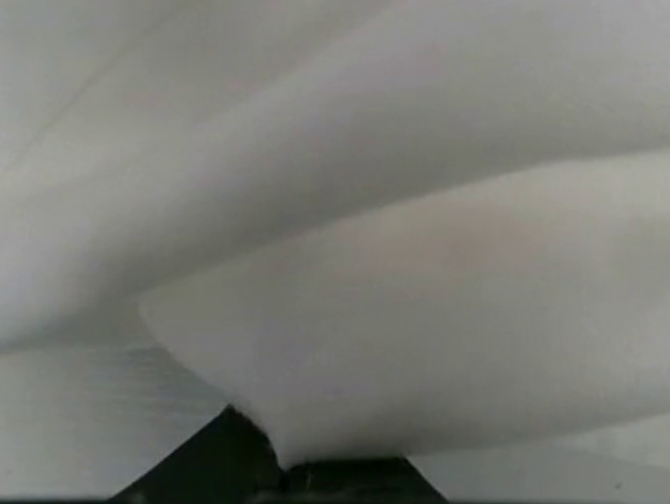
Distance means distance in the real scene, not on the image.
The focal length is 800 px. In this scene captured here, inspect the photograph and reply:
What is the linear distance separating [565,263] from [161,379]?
0.076m

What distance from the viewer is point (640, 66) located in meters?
0.104

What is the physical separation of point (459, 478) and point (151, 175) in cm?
10.0

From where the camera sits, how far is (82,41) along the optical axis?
0.364 feet

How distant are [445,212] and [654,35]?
36mm

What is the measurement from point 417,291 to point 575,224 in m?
0.025

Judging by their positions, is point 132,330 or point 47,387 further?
point 47,387

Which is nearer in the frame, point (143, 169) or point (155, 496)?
point (155, 496)

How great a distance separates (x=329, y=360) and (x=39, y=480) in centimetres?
7.6

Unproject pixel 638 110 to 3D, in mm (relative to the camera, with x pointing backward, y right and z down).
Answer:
(-108, 41, -19)

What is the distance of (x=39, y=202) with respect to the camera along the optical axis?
11.0cm

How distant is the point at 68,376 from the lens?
14.5cm

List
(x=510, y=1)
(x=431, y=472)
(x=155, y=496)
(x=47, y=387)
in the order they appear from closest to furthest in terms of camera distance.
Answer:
(x=155, y=496)
(x=510, y=1)
(x=47, y=387)
(x=431, y=472)

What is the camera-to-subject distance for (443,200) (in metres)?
0.114

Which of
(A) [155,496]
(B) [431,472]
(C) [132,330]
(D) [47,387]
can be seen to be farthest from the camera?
(B) [431,472]

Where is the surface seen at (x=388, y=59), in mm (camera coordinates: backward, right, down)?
(-101, 7, -24)

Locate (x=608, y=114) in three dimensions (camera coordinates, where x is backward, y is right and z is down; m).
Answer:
(-0.108, 0.037, -0.018)

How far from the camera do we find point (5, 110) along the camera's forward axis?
0.113m

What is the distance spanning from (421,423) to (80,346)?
64 millimetres

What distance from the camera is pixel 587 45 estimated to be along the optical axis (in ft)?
0.337

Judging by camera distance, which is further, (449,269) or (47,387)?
(47,387)

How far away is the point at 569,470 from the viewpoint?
0.172 metres

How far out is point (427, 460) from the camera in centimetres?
16.7
